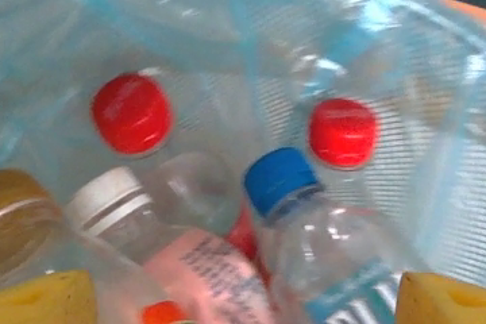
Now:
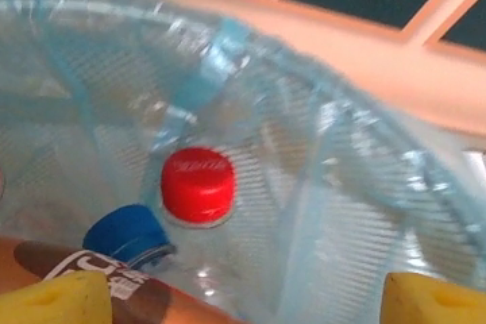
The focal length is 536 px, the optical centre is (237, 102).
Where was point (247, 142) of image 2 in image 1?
[391, 94]
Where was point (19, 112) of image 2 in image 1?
[197, 55]
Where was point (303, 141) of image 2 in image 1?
[446, 92]
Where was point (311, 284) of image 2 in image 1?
[442, 232]
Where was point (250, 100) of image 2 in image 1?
[398, 53]
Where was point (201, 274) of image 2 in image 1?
[341, 213]
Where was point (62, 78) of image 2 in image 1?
[237, 26]
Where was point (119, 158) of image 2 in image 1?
[272, 105]
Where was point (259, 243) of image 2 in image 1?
[395, 191]
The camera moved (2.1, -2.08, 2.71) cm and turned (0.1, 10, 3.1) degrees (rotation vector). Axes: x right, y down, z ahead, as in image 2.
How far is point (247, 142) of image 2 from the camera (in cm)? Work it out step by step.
In image 1: (391, 94)
Lens distortion: small
With the camera's turn undone = (391, 94) rotated by (-0.1, -10, -3.1) degrees = (293, 90)
Disparity in y = 90 - 142 = -52 px
Pixels from centre = 90 - 102 = -12 px
Depth = (focal length · move down - pixels from centre · move ahead) / disparity = (536 · (-2.08) - (-12) · 2.71) / (-52) = (-1114.88 - (-32.52)) / (-52) = -1082.36 / (-52) = 20.8 cm
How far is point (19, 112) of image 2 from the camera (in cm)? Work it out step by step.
In image 1: (197, 55)
Lens distortion: small
With the camera's turn undone = (197, 55) rotated by (-0.1, -10, -3.1) degrees = (98, 59)
Disparity in x = 98 - 19 = 79 px
Pixels from centre = 98 - 237 = -139 px
Depth = (focal length · move right - pixels from centre · move ahead) / disparity = (536 · 2.1 - (-139) · 2.71) / 79 = (1125.6 - (-376.69)) / 79 = 1502.29 / 79 = 19.0 cm
